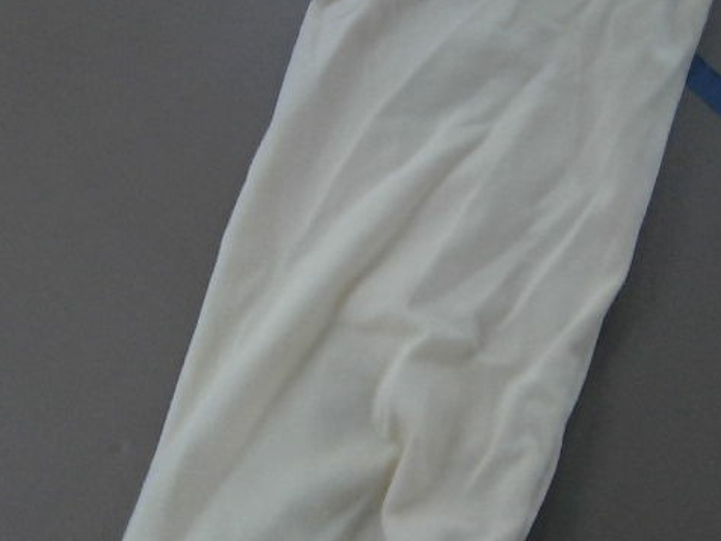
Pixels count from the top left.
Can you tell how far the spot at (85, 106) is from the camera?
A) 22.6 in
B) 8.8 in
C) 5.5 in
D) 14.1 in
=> B)
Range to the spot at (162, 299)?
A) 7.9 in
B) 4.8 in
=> A)
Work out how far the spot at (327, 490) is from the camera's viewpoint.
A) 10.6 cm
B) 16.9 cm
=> B)
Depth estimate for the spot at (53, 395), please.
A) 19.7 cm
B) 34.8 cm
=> A)
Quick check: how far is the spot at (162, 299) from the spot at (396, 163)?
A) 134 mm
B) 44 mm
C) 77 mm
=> C)
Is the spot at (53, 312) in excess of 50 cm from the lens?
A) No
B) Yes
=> A)
